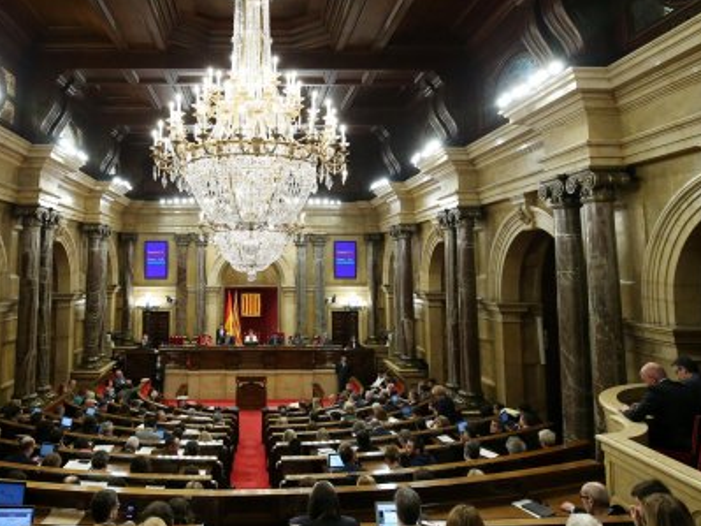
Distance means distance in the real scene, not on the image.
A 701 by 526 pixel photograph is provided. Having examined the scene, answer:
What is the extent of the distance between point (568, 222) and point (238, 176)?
448 centimetres

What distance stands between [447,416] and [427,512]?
4.14m

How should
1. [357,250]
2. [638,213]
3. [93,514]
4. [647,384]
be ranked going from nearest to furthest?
[93,514], [647,384], [638,213], [357,250]

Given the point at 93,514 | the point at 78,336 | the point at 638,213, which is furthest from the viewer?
the point at 78,336

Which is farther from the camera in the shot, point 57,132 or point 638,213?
point 57,132

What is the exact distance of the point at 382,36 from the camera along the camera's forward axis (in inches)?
384

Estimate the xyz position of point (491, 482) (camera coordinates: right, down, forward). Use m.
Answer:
(1.33, 2.16, 5.51)

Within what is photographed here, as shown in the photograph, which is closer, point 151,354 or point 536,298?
point 536,298

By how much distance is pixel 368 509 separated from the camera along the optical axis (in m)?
4.88

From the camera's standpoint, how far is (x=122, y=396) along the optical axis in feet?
34.6

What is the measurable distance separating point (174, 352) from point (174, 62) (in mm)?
8227

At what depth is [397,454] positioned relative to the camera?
657 cm

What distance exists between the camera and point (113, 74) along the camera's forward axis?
10848mm

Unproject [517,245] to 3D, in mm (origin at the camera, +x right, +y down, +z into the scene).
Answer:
(2951, -327, 10230)

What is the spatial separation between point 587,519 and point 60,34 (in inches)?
420

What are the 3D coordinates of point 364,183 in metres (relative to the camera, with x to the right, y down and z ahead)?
(0.40, -2.73, 18.36)

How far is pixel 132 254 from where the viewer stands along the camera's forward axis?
55.2 feet

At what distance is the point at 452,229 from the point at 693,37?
234 inches

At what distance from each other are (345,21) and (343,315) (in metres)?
11.5

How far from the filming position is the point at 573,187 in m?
7.39

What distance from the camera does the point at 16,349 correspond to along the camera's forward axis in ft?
31.0

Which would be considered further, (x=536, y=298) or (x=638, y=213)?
(x=536, y=298)

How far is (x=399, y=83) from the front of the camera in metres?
12.6
